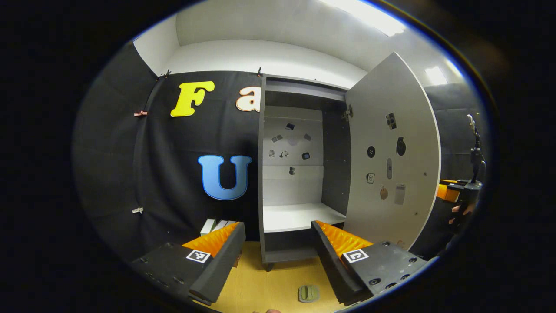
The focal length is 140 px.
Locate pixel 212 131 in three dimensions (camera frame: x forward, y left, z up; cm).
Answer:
(80.6, 41.2, 19.2)

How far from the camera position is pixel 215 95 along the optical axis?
2.680 ft

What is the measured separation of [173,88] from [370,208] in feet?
4.519

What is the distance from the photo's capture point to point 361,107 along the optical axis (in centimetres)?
44.8

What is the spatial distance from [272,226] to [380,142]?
1.679 ft

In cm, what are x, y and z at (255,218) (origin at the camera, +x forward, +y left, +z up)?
(86.2, 14.7, -46.9)

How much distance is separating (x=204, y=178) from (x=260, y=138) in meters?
0.562

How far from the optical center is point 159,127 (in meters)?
0.649

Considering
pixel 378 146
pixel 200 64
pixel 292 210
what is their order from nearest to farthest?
pixel 378 146 → pixel 292 210 → pixel 200 64

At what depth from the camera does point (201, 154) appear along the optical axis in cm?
77.6

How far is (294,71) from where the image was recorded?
1.029m

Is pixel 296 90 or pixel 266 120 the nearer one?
pixel 296 90

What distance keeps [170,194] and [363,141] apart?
108.4cm

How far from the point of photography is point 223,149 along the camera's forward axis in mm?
828

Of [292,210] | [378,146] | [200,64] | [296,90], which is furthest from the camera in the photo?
[200,64]

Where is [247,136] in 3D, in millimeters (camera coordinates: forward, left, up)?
(877, 191, 160)

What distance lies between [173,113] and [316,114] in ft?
3.174

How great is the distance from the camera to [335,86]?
1.758 feet

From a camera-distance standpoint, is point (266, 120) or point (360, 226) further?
point (266, 120)

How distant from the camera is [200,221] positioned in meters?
0.739

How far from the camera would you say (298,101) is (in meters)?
0.663

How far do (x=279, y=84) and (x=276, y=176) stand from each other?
518mm
